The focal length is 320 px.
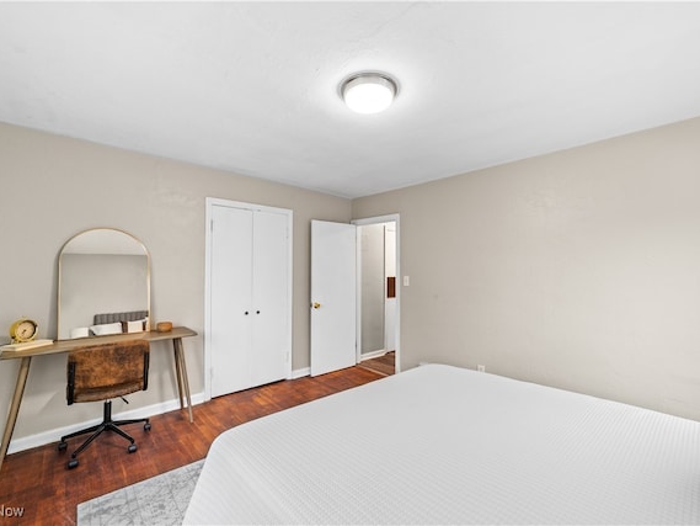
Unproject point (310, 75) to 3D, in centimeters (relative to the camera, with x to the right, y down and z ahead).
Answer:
(-21, -101, 173)

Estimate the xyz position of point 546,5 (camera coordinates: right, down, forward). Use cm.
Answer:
(78, -102, 128)

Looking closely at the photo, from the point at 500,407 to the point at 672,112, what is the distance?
7.41ft

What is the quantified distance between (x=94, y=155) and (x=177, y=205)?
718 mm

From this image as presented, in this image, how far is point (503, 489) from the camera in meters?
1.05

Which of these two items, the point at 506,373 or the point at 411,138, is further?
the point at 506,373

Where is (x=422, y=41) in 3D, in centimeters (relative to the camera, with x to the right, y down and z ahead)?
(33, -101, 147)

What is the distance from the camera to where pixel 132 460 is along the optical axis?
2.24m

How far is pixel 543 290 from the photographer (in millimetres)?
2872

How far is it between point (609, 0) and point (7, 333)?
3.91 meters

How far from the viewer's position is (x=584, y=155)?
2662 mm

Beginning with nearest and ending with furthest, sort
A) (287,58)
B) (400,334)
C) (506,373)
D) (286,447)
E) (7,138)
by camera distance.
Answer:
(286,447) → (287,58) → (7,138) → (506,373) → (400,334)

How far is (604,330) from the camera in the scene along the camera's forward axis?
2.55 meters

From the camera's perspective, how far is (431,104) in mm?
2036

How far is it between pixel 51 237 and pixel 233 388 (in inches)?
83.2

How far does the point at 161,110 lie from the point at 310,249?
231 centimetres

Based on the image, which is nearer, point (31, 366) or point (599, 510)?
point (599, 510)

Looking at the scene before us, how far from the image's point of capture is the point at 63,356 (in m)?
2.53

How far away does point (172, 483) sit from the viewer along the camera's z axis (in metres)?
1.99

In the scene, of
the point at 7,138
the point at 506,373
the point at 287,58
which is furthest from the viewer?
the point at 506,373

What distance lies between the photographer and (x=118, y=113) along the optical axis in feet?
7.06

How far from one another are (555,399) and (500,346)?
1.35 metres

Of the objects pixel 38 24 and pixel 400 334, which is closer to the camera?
pixel 38 24
